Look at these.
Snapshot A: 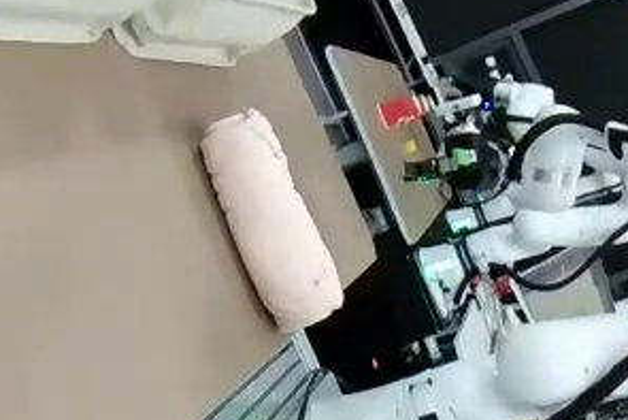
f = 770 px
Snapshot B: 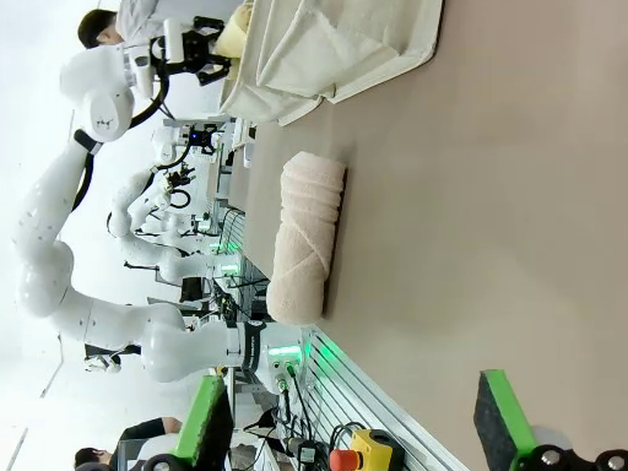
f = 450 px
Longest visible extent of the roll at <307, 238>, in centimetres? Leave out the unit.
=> 21
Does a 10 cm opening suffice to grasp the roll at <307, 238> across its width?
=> Yes
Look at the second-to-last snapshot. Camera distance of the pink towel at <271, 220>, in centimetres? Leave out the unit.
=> 72
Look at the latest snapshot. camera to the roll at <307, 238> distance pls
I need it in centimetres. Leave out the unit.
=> 54
